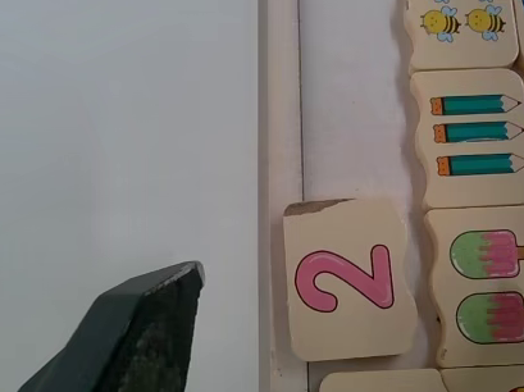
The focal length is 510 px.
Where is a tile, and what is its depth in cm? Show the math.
Location: (352, 308)
Edge pixels: (344, 200), (356, 357)
Span in the image = √((356 − 344)² + (357 − 200)²) = 157 px
Physical span ≈ 3.7 cm
Depth = focal length × physical span / span in the image = 510 × 3.7 / 157 = 12.0 cm
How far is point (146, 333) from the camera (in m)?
0.073
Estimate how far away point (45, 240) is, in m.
0.125
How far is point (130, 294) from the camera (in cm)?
7.6
